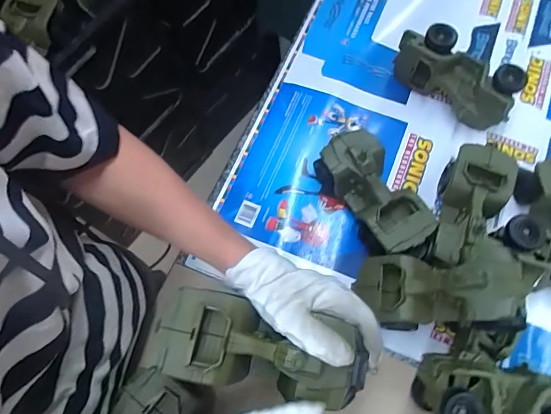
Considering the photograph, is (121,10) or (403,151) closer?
(403,151)

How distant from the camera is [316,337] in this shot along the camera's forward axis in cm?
31.8

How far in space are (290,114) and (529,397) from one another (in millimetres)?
476

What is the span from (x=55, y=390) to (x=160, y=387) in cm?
12.3

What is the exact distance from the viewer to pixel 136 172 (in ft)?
1.180

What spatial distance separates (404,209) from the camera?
19.58 inches

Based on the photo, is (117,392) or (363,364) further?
(117,392)

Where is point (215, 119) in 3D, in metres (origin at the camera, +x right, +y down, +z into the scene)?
(-0.184, -0.268, 1.255)

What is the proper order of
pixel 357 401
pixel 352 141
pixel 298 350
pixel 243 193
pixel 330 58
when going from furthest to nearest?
1. pixel 330 58
2. pixel 243 193
3. pixel 352 141
4. pixel 357 401
5. pixel 298 350

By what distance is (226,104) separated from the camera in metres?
1.268

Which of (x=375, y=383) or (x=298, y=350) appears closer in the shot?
(x=298, y=350)

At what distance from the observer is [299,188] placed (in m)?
0.576

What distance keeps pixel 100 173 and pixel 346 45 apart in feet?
1.572

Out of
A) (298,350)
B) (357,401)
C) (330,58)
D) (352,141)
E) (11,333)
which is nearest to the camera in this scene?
(11,333)

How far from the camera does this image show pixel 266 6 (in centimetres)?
114.0

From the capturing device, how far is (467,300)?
39.0cm

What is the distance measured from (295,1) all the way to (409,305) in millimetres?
924

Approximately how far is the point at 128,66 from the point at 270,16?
0.489m

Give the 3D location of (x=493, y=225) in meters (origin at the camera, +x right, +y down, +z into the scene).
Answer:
(0.301, 0.026, 0.536)

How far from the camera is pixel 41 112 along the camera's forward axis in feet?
0.902

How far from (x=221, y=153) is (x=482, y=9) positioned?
0.915 metres

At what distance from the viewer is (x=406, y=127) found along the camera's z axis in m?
0.604

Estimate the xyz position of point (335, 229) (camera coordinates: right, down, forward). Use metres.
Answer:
(0.085, 0.032, 0.552)
